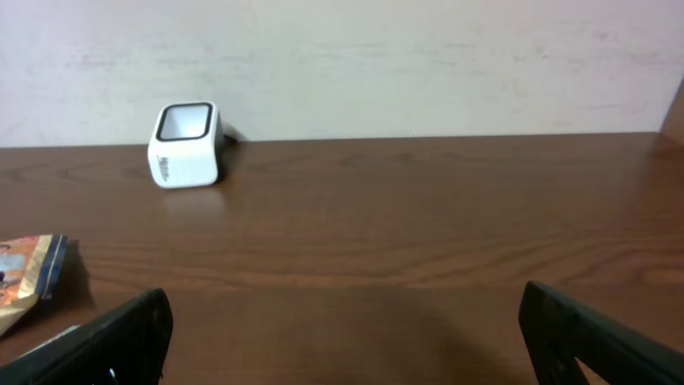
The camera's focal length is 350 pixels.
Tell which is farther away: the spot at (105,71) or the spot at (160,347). the spot at (105,71)
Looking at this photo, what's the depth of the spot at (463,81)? around 53.7 centimeters
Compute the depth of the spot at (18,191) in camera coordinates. around 47.7 centimeters
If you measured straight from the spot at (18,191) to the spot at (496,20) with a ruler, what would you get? around 71.4 centimeters
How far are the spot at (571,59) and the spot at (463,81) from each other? around 16.1 centimeters
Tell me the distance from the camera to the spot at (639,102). around 54.9 centimeters
